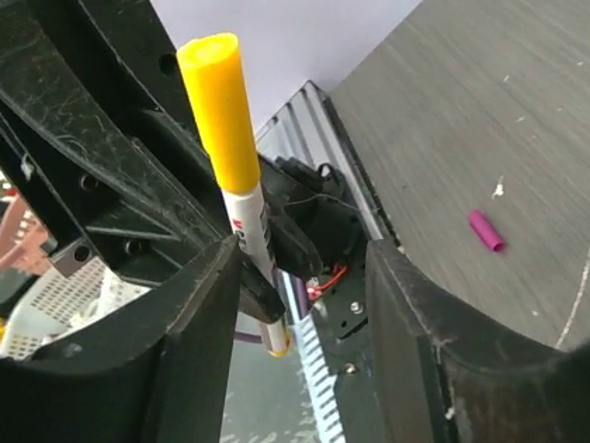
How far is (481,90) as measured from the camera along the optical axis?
1.708ft

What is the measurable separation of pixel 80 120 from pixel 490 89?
441mm

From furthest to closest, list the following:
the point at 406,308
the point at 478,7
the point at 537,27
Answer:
the point at 478,7 → the point at 537,27 → the point at 406,308

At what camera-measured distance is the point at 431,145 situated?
538mm

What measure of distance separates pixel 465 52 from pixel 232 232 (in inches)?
19.17

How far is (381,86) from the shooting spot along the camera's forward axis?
64.5 cm

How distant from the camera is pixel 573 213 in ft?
1.297

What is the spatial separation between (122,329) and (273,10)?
68.2cm

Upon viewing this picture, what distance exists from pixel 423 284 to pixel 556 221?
1.121 ft

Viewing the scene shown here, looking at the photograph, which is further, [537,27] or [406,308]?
[537,27]

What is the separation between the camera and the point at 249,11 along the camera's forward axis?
0.699 m

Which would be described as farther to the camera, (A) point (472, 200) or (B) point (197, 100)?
(A) point (472, 200)

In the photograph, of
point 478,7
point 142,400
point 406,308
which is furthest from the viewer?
point 478,7

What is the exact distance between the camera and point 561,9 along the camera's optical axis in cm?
48.9

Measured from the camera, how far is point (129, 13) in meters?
0.171

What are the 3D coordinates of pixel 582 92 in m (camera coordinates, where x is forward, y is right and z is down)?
(0.433, 0.233, -0.104)

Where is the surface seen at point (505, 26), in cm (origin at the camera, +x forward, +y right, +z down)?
(53.5, 21.1, -19.6)

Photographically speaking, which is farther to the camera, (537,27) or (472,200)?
(537,27)

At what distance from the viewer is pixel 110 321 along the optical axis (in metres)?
0.090

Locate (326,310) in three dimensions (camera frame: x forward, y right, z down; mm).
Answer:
(530, 30, 83)

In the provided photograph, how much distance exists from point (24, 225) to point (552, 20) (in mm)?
919

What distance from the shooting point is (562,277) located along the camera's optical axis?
1.247 feet

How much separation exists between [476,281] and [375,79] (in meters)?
0.323
